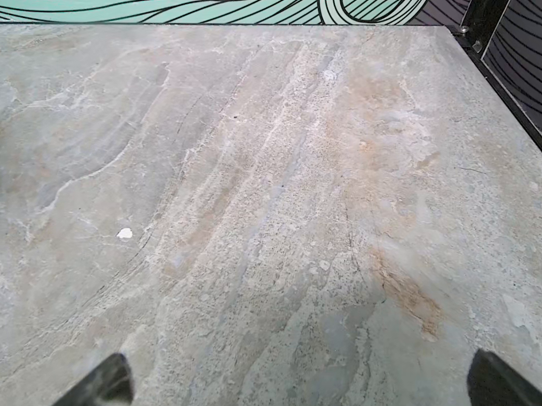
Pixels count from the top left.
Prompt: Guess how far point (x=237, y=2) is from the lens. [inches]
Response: Looks like 15.9 inches.

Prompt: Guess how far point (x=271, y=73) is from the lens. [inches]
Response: Looks like 12.8 inches.

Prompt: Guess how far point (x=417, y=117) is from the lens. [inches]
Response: Looks like 11.4 inches.

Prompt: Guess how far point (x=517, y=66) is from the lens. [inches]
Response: Looks like 14.7 inches.

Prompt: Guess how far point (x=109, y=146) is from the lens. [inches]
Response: Looks like 10.5 inches.

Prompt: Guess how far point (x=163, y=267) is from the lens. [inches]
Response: Looks like 8.2 inches.

